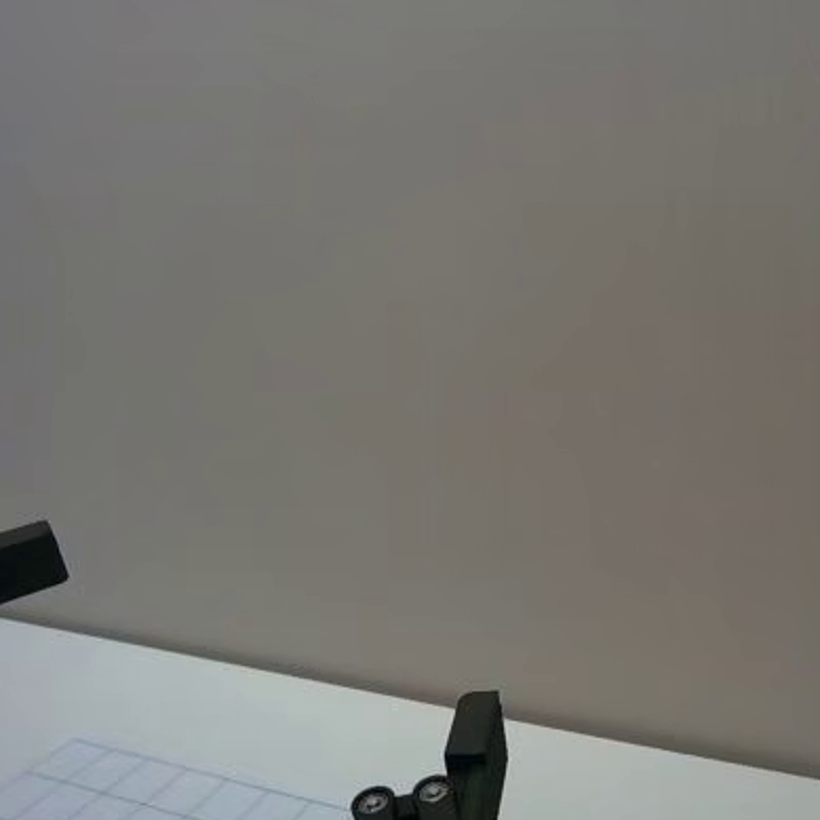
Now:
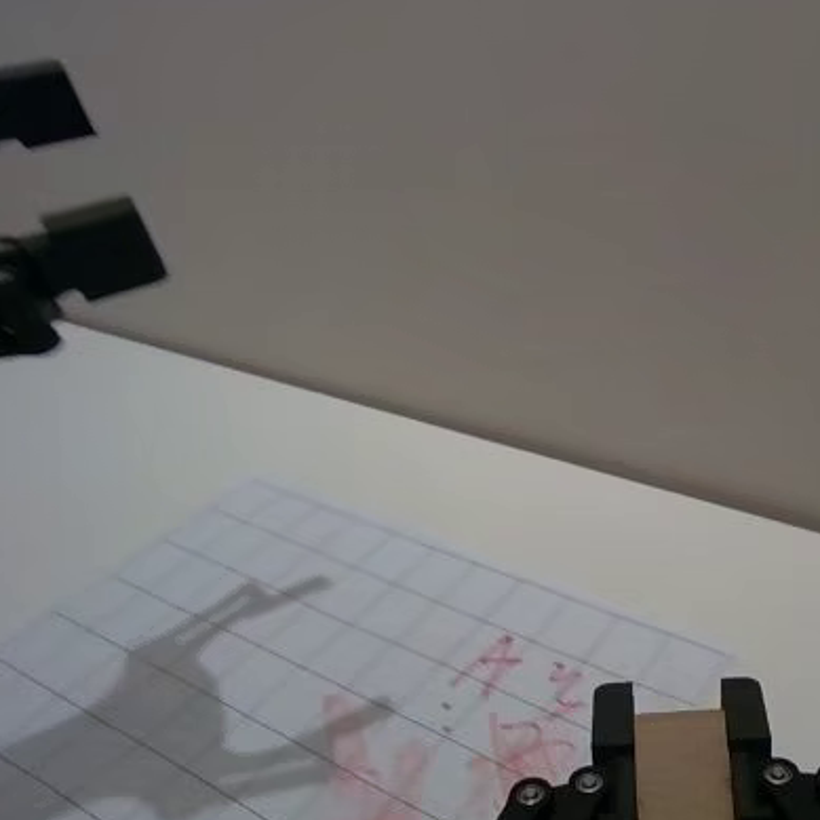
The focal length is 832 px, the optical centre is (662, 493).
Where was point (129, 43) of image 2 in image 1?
out of view
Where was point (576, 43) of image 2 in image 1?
[403, 362]
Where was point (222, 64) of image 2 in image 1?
[80, 363]
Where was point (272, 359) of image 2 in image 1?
[97, 616]
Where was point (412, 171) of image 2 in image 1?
[255, 452]
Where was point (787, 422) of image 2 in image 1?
[587, 651]
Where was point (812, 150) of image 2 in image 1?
[590, 443]
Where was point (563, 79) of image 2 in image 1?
[392, 387]
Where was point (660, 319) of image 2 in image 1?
[476, 570]
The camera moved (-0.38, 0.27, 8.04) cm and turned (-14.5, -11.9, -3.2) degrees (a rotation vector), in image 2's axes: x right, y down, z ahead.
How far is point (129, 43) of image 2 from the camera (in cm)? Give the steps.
Same point in image 1: out of view, so can't triangulate
Estimated depth ≈ 42.1 cm
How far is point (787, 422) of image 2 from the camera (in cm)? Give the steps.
Same point in image 1: (587, 651)
Lens distortion: small
Corrected for the turn = (587, 651) rotated by (14.5, 11.9, 3.2) degrees = (758, 438)
Shift in x = 758 - 787 = -29 px
Pixels from centre = 758 - 662 = 96 px
Depth = (focal length × move right - pixels from centre × move ahead) / shift = (832 × (-0.38) - 96 × 8.04) / (-29) = (-316.16 - 771.84) / (-29) = -1088 / (-29) = 37.5 cm
